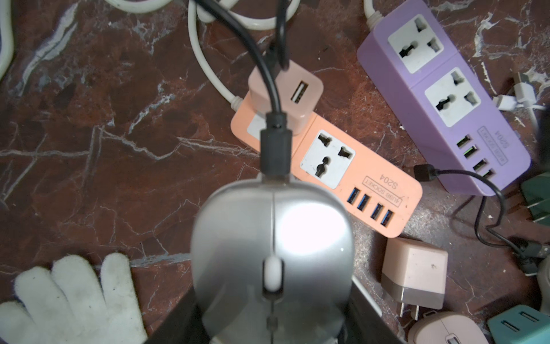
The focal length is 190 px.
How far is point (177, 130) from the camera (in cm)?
18.5
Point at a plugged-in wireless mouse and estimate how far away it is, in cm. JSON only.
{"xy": [272, 240], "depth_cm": 5.8}
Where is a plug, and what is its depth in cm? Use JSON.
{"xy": [415, 262], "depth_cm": 15.7}
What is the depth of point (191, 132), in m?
0.185
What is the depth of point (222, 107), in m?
0.185
